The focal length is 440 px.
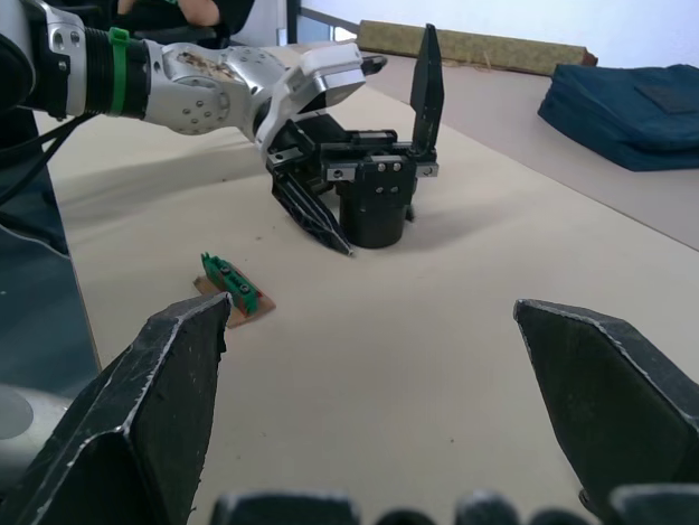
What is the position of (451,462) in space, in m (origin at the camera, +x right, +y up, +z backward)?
(0.042, -0.082, -0.181)

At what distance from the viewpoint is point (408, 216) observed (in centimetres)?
33.4

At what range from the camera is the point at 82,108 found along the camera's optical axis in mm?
299

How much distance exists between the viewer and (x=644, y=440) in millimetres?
64

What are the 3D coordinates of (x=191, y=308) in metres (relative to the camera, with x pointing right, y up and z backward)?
(-0.030, -0.009, -0.084)

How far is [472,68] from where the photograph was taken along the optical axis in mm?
713

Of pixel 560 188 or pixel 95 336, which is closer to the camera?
pixel 95 336

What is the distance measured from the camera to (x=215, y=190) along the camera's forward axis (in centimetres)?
35.1

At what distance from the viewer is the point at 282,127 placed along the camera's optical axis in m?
0.310

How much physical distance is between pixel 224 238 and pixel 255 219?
0.102 ft

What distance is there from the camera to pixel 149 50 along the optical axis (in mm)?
304

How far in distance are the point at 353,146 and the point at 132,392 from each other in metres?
0.232

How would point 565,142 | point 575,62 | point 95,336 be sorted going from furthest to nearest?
1. point 575,62
2. point 565,142
3. point 95,336

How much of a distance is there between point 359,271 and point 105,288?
0.492ft

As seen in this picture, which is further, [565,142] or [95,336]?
[565,142]

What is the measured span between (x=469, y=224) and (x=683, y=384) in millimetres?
277

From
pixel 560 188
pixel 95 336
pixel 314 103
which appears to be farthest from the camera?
pixel 560 188

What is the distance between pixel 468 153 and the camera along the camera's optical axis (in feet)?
1.453

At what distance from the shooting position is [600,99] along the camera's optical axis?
47.2 centimetres

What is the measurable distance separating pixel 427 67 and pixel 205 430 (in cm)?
23.1

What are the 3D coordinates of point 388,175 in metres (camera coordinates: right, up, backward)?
(0.024, 0.053, -0.267)

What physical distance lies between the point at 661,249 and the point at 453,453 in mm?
243
